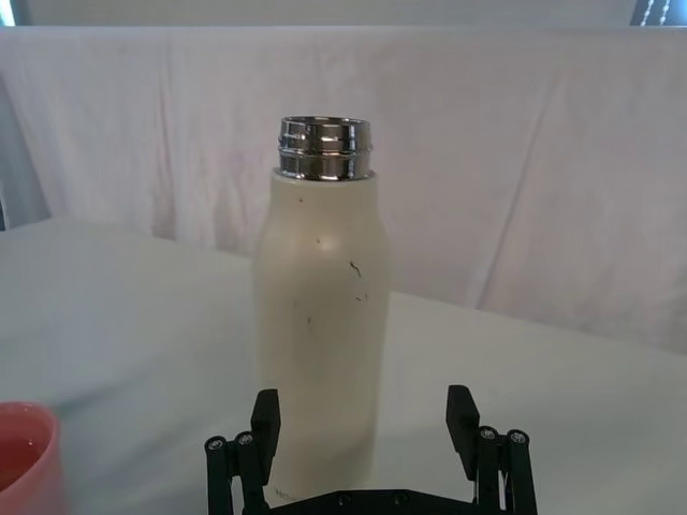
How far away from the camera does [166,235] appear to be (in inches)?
29.28

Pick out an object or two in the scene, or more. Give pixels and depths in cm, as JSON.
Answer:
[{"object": "thermos", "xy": [321, 321], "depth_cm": 17.7}]

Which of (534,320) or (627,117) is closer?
(627,117)

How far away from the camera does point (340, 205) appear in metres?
0.170

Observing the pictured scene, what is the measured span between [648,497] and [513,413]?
0.317 ft

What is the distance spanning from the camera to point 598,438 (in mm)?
321

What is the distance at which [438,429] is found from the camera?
1.059 feet

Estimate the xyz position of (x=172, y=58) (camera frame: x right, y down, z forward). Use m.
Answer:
(-0.258, -0.304, 0.619)

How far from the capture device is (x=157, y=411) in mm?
325

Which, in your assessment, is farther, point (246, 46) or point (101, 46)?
point (101, 46)

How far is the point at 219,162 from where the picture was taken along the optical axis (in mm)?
647

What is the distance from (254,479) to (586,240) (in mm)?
466

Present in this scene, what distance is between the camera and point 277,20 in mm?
648

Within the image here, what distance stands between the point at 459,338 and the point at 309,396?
0.941 ft

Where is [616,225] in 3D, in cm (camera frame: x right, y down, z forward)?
(29.8, -4.3, 46.3)

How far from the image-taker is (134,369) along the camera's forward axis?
0.371m

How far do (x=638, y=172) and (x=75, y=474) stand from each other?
1.838ft

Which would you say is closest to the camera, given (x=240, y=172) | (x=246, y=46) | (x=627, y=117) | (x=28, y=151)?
(x=627, y=117)
